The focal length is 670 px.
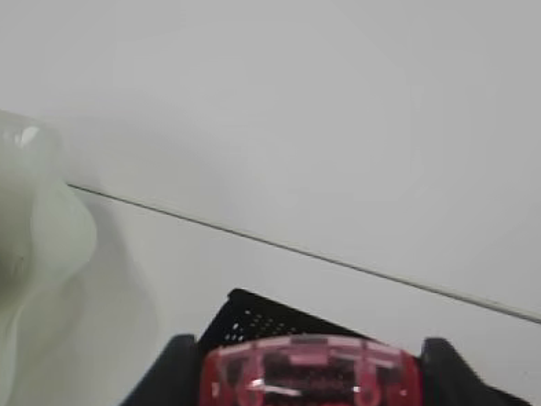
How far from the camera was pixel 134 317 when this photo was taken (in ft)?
0.96

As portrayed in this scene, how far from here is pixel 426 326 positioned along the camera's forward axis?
25.8cm

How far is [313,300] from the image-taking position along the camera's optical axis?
27.8 centimetres

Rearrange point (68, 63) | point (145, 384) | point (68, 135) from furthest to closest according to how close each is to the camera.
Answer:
point (68, 63)
point (68, 135)
point (145, 384)

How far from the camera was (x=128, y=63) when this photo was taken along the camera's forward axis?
16.65 inches

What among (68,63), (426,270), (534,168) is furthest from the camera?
(68,63)

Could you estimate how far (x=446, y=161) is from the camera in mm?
313

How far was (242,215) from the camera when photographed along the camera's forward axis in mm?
318

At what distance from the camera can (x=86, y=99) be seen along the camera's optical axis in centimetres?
40.7

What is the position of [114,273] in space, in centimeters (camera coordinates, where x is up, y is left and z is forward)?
(-3.2, 7.0, 31.1)

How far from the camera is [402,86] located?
1.167 feet

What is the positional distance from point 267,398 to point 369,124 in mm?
259

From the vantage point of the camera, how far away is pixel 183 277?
301mm

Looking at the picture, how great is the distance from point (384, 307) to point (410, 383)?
0.561 feet

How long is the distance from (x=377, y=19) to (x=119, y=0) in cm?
18.7

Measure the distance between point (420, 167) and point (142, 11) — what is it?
241 mm

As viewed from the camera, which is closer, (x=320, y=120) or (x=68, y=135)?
(x=320, y=120)

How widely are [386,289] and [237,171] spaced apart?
0.345 feet

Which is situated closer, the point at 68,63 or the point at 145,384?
the point at 145,384

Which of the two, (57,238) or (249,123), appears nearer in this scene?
(57,238)

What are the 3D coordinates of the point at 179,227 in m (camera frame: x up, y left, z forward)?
(-0.012, 0.043, 0.321)

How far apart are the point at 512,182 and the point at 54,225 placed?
199 mm

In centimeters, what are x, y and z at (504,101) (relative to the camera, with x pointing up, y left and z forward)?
(5.1, -11.6, 33.1)
